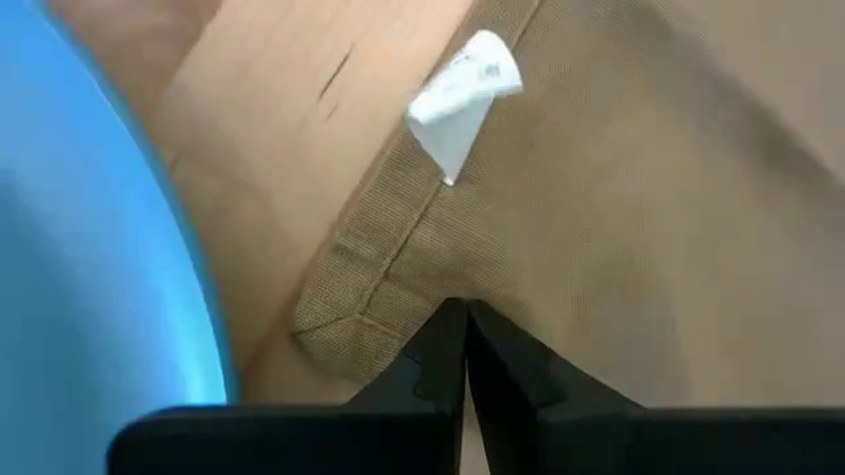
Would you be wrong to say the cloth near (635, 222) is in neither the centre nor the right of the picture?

Yes

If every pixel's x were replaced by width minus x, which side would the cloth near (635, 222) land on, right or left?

Left

